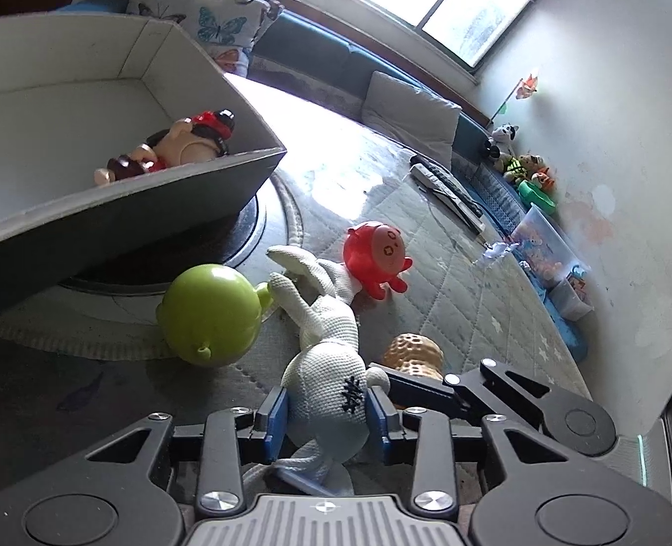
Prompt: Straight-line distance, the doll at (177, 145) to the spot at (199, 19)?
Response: 1437 millimeters.

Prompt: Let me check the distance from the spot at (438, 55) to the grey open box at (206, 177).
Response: 2888 millimeters.

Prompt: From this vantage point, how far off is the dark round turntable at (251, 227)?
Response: 278 millimeters.

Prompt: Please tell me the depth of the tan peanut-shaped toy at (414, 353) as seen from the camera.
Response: 225 millimeters.

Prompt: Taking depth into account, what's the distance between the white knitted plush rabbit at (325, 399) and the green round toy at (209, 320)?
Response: 58 millimeters.

